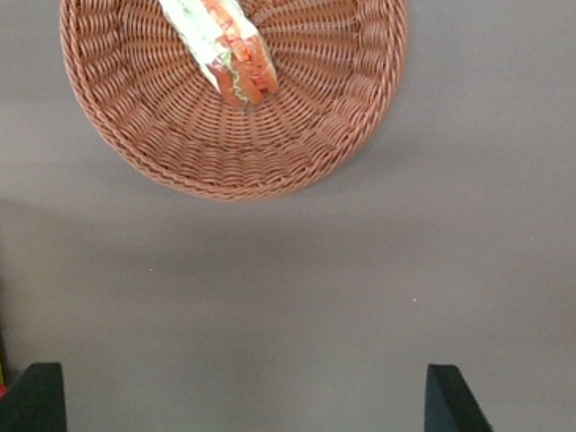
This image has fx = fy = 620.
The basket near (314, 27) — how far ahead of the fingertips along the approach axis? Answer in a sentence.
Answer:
Along the gripper's pointing direction, the basket near (314, 27) lies ahead of the fingertips by 41.3 centimetres.
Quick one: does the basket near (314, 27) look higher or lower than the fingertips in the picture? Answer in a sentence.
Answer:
In the picture, the basket near (314, 27) appears higher than the fingertips.
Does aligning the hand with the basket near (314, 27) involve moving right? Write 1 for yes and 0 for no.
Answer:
1
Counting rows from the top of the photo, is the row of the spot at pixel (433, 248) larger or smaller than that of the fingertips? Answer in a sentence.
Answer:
The row number is smaller for the spot at pixel (433, 248).
